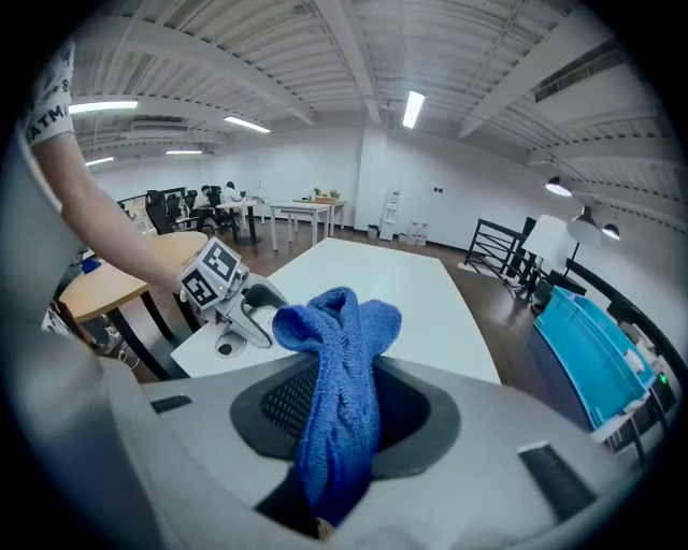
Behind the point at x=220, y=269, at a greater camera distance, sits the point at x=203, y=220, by 3.10 m.
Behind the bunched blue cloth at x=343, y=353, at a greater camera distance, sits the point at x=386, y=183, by 3.49 m.
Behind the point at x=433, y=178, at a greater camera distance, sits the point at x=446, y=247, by 0.60 m.
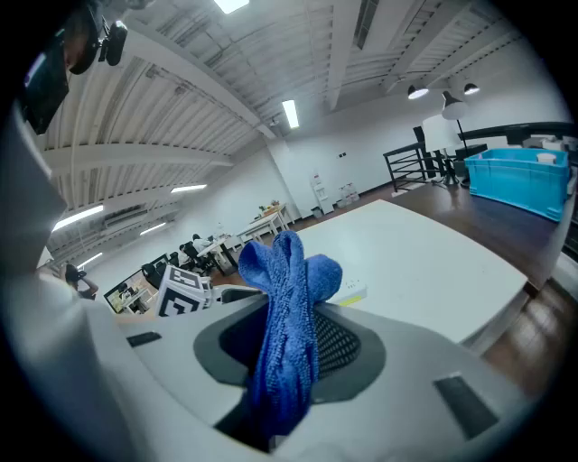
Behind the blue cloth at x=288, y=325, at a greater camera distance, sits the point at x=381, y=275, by 0.21 m.
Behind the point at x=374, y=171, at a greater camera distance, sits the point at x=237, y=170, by 0.63 m.
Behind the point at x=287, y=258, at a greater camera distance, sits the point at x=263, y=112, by 2.45 m.
